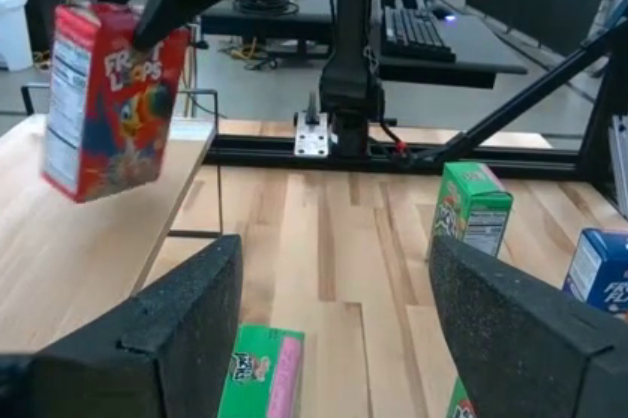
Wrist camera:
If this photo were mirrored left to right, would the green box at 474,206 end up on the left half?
Yes
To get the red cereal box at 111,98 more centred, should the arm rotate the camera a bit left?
Yes
